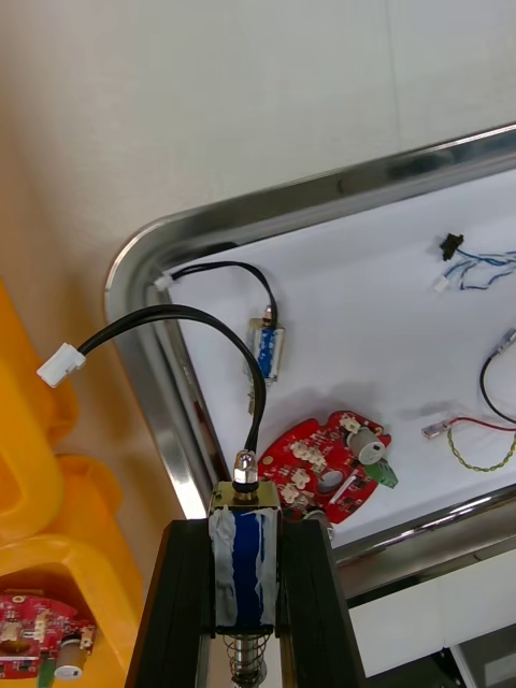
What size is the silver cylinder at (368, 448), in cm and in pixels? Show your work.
Physical size: about 1.9 cm
Opposite edges: (354, 434), (379, 460)
Size in pixels = sqrt((379 - 354)^2 + (460 - 434)^2) = 36 px
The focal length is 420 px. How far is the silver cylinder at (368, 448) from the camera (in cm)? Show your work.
Depth = focal length * physical size / size in pixels = 420 * 1.9 / 36 = 22.2 cm
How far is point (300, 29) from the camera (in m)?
0.183
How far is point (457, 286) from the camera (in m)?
0.236
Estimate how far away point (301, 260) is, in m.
0.215
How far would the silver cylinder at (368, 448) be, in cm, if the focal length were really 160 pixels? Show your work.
Depth = focal length * physical size / size in pixels = 160 * 1.9 / 36 = 8.4 cm
